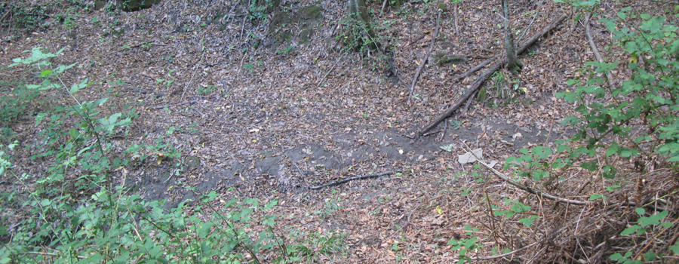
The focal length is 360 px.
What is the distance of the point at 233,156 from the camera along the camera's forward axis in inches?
266

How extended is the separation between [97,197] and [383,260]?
2696 mm

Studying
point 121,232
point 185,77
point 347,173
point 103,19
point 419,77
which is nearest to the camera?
point 121,232

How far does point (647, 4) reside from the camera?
5934 mm

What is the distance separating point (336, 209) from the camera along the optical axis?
5.23 meters

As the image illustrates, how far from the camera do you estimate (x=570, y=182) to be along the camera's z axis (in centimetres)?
326

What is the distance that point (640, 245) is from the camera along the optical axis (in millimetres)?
2359

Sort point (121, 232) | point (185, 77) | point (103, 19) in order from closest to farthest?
point (121, 232) < point (185, 77) < point (103, 19)

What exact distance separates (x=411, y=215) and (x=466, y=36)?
4.74m

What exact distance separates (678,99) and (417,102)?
189 inches

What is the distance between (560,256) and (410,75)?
5406 mm

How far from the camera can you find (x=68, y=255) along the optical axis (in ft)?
8.36

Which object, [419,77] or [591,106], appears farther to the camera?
[419,77]

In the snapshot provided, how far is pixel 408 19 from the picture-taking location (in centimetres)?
849

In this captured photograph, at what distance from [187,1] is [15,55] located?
4.71 m

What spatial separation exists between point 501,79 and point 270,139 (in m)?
4.46

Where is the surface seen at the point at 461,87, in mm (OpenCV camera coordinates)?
(2351, -852, 7008)

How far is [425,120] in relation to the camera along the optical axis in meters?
6.80

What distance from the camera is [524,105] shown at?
20.8 feet

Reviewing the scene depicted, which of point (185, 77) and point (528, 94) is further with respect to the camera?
point (185, 77)

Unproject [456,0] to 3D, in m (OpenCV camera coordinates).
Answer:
(2.61, -2.93, 8.09)

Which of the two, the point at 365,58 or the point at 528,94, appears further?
the point at 365,58

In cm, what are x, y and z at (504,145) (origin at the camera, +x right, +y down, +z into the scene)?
(266, 21, 585)
